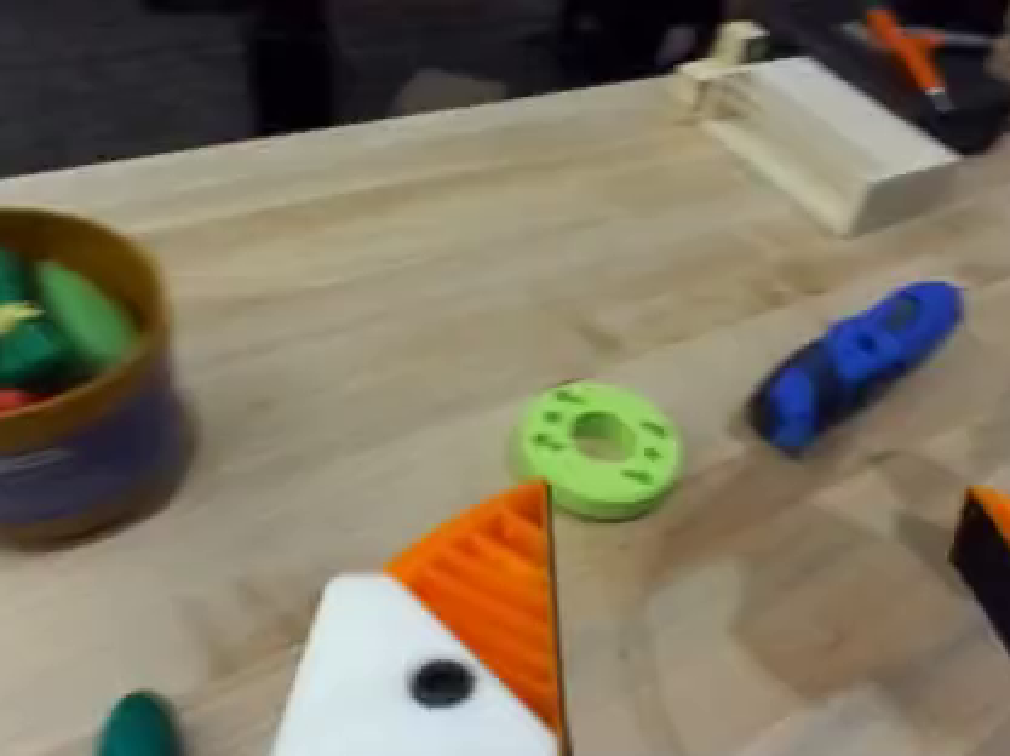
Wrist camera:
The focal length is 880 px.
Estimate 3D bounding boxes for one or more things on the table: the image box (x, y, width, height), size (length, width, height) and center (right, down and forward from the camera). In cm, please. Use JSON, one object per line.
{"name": "green tape roll", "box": [513, 380, 170, 141], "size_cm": [8.5, 8.4, 2.2], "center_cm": [5.0, 4.3, 47.8]}

